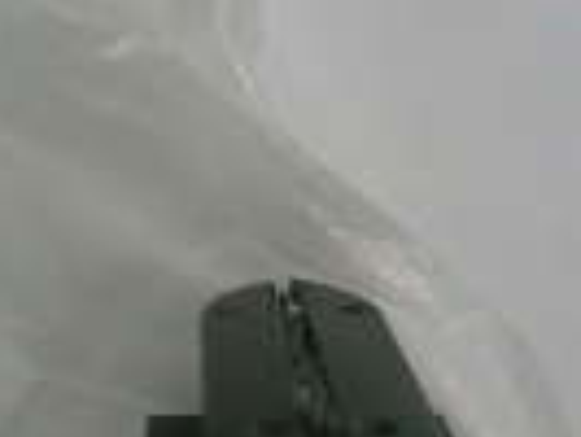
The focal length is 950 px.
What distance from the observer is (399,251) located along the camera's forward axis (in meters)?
0.117

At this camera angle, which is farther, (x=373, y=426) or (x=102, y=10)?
(x=102, y=10)

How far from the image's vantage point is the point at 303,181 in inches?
4.75

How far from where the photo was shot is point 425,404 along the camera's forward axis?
0.082m

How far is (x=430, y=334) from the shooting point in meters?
0.104

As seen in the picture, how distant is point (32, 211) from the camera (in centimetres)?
12.2

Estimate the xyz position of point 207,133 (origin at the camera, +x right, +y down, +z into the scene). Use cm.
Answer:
(-1.1, -1.1, 12.8)

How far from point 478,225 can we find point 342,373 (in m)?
0.046

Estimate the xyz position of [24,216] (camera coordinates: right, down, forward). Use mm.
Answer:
(-35, 0, 121)

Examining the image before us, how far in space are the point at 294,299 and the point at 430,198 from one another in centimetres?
3.2

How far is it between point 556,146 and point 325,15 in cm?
3.9

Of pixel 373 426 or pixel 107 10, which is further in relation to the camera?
pixel 107 10

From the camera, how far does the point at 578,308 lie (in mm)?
120

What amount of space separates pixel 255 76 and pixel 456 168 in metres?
0.030

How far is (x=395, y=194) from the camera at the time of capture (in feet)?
0.409

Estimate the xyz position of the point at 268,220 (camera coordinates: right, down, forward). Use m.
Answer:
(-0.003, 0.000, 0.119)

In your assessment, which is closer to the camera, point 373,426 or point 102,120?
point 373,426

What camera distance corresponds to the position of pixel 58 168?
0.126 m

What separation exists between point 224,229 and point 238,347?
31 millimetres

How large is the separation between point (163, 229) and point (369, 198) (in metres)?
0.026

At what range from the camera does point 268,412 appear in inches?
3.17
